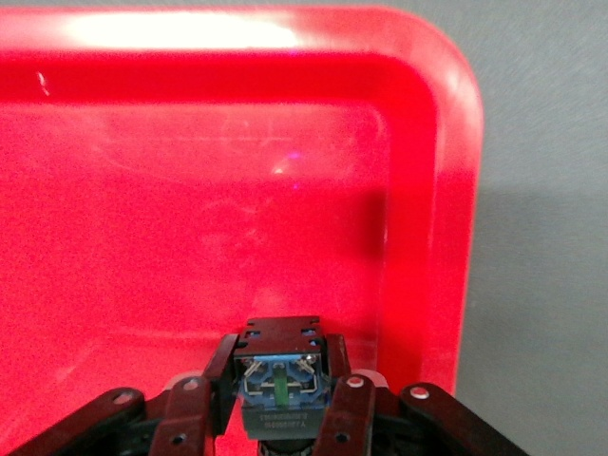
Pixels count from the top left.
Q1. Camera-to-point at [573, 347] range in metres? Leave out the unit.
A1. 0.173

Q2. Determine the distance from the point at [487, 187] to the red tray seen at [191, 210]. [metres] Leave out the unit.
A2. 0.125

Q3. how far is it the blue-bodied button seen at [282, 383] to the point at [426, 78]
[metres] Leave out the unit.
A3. 0.118

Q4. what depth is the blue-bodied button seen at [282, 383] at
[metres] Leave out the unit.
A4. 0.140

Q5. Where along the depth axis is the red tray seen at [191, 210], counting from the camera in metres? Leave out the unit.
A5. 0.154

